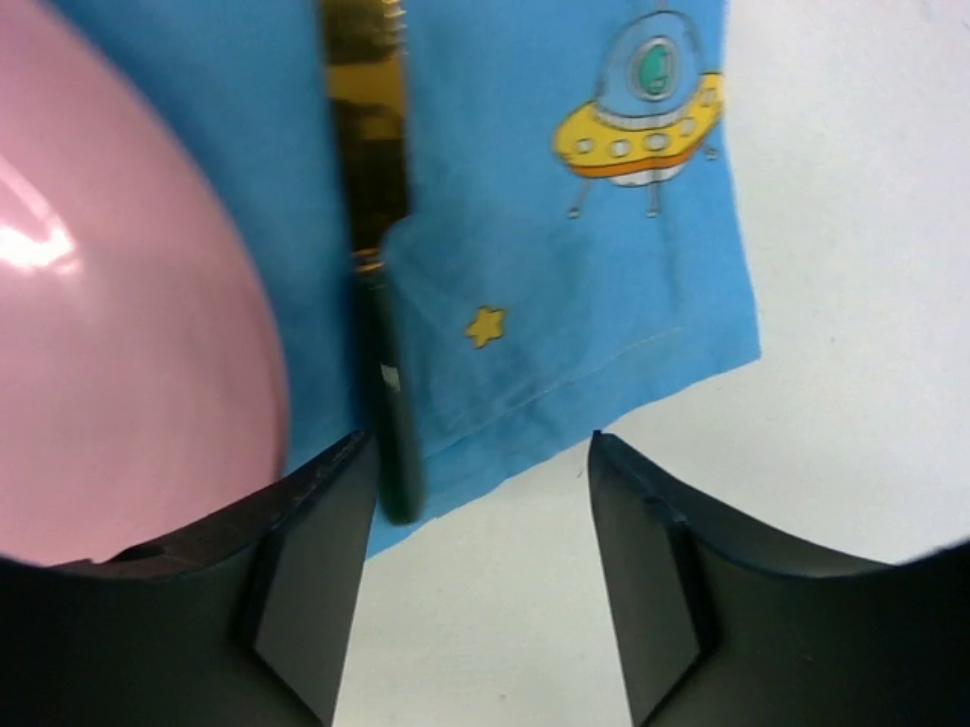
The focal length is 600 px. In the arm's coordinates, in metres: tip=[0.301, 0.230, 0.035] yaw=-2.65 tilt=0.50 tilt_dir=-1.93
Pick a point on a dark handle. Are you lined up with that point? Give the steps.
Dark handle: pixel (379, 352)
Going straight down, the gripper lands at: (442, 386)
Gap right in the image ≈ -0.019 m
Gap up in the image ≈ 0.018 m
Image right, in the arm's axes = (cos(yaw), sin(yaw)) = (cos(-2.65), sin(-2.65)) = (-0.882, -0.472)
Image up, in the arm's axes = (-sin(yaw), cos(yaw)) = (0.472, -0.882)
Move = gap right * image right + gap up * image up = -0.019 * (-0.882, -0.472) + 0.018 * (0.472, -0.882) = (0.025, -0.007) m
New position = tip + move = (0.301, 0.230) + (0.025, -0.007) = (0.326, 0.223) m
Distance to move = sqrt(0.025^2 + (-0.007)^2) = 0.026 m
Lined up (within 0.02 m)? 0.026 >= 0.02, so no
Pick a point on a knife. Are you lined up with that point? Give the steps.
Knife: pixel (361, 31)
Going straight down, the gripper lands at: (442, 386)
Gap right in the image ≈ -0.015 m
Gap up in the image ≈ 0.091 m
Image right, in the arm's axes = (cos(yaw), sin(yaw)) = (cos(-2.65), sin(-2.65)) = (-0.882, -0.472)
Image up, in the arm's axes = (-sin(yaw), cos(yaw)) = (0.472, -0.882)
Move = gap right * image right + gap up * image up = -0.015 * (-0.882, -0.472) + 0.091 * (0.472, -0.882) = (0.056, -0.073) m
New position = tip + move = (0.301, 0.230) + (0.056, -0.073) = (0.357, 0.157) m
Distance to move = sqrt(0.056^2 + (-0.073)^2) = 0.092 m
Lined up (within 0.02 m)? 0.092 >= 0.02, so no
